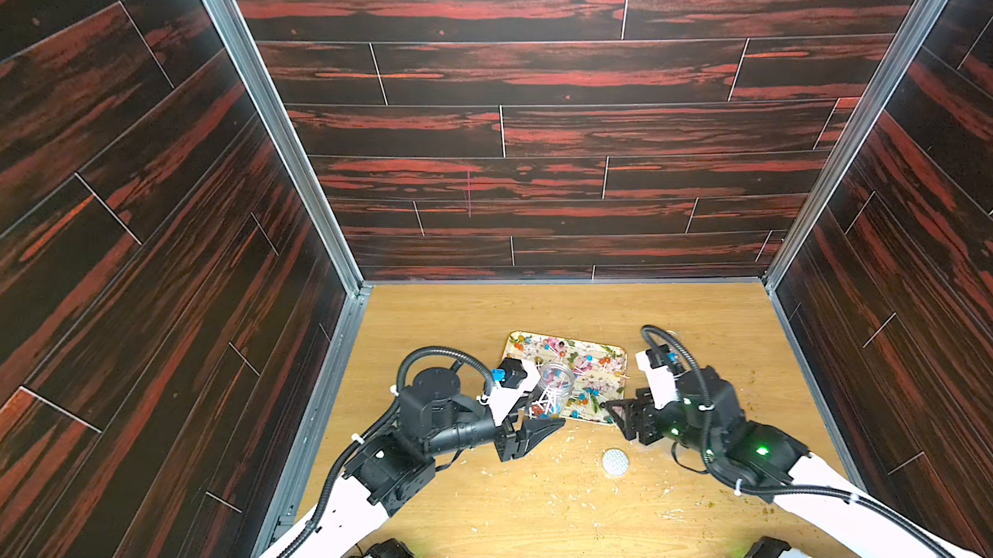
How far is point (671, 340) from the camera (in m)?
0.524
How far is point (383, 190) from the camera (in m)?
1.013
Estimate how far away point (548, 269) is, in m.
1.222
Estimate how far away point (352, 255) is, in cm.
118.2
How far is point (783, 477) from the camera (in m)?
0.504
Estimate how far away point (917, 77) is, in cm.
77.7
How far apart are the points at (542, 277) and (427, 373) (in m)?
0.764
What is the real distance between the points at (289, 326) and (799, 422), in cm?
114.1
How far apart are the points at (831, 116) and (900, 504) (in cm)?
77.5
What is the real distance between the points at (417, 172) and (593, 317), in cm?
55.1
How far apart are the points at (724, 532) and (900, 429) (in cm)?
38.0
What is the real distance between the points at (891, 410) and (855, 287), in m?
0.263
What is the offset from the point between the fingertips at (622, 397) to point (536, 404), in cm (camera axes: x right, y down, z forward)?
-14.9, -0.9, -12.0
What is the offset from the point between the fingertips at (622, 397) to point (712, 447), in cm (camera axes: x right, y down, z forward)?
7.9, 3.2, -19.7
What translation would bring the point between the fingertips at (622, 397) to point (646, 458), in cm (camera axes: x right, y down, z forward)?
7.6, 15.3, 14.8
